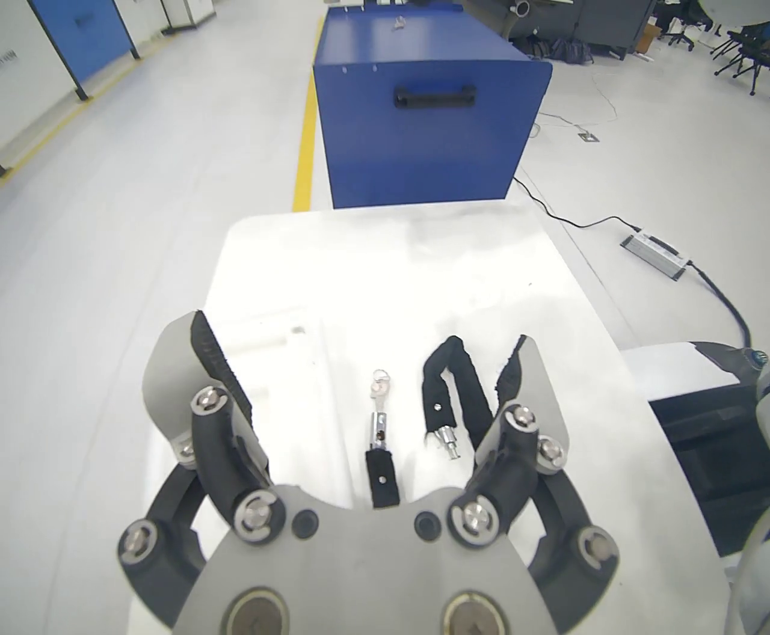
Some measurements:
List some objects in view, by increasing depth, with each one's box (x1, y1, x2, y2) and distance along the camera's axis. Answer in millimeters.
blue metal cabinet: [314, 4, 552, 207]; 479 mm
silver power adapter: [621, 230, 689, 281]; 1264 mm
black bag: [550, 38, 594, 64]; 3257 mm
black bag: [513, 35, 551, 60]; 3317 mm

